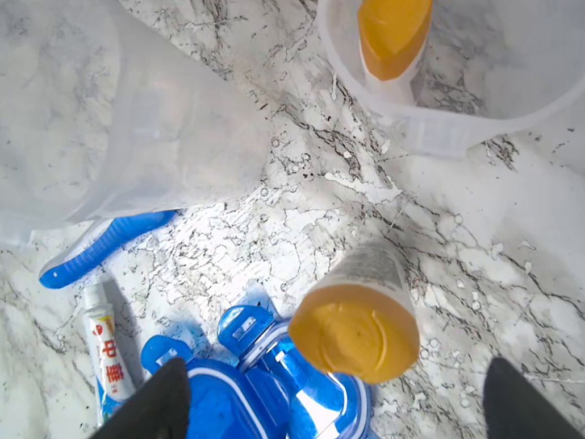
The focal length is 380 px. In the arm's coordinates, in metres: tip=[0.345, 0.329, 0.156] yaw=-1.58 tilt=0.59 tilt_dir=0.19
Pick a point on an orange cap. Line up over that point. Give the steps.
Orange cap: at (353, 329)
Spot straight below the gripper: (350, 353)
Gap right in the picture ≈ 0.001 m
Gap up in the picture ≈ 0.006 m
Picture right, in the arm's axes = (cos(yaw), sin(yaw)) = (cos(-1.58), sin(-1.58)) = (-0.009, -1.000)
Picture up, in the arm's axes = (-sin(yaw), cos(yaw)) = (1.000, -0.009)
Move = gap right × picture right + gap up × picture up = 0.001 × (-0.009, -1.000) + 0.006 × (1.000, -0.009) = (0.006, -0.001) m
New position = tip + move = (0.345, 0.329) + (0.006, -0.001) = (0.351, 0.328) m
Distance to move = √(0.006² + (-0.001)²) = 0.006 m
Lined up before moving (within 0.02 m)? 0.006 < 0.02, so yes
